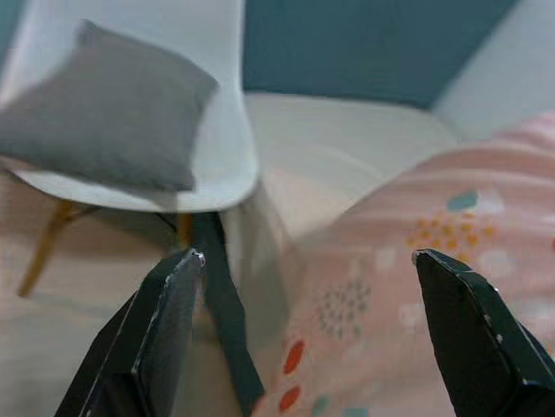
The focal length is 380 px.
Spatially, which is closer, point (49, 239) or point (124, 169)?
point (124, 169)

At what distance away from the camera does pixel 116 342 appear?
7.2cm

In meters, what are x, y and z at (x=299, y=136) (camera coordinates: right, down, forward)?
(0.046, -0.158, 0.852)

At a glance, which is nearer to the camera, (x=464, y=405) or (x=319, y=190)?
(x=464, y=405)

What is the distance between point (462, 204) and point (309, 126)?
656 millimetres

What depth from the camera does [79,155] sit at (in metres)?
0.58

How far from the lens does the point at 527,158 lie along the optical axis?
26.1 centimetres

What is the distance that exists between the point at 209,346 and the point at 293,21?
79.1 centimetres

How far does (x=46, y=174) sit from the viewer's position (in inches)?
22.46

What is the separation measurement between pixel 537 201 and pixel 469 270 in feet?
0.58

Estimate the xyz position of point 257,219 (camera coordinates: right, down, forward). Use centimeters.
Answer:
(-4.1, 2.3, 78.8)

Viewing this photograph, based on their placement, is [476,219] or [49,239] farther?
[49,239]

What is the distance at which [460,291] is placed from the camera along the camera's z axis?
8.8 cm

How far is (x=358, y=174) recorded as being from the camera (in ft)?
2.77

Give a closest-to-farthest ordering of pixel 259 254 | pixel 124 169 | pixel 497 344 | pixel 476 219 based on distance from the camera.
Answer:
pixel 497 344 → pixel 476 219 → pixel 124 169 → pixel 259 254

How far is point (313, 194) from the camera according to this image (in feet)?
2.51

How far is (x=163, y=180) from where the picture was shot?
0.64 meters

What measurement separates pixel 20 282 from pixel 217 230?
43.0 cm

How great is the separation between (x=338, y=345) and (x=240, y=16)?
2.548 ft

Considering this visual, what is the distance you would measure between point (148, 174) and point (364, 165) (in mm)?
475

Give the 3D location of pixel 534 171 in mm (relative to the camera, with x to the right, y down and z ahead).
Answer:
(169, -24, 251)

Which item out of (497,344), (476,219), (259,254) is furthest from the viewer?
(259,254)

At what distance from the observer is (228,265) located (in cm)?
86.8
